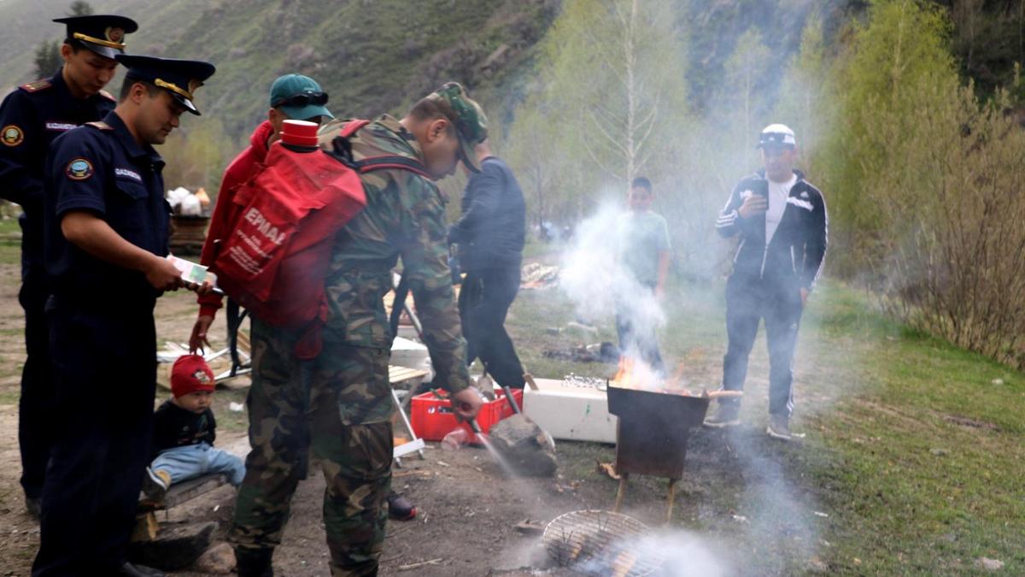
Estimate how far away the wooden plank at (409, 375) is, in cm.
639.5
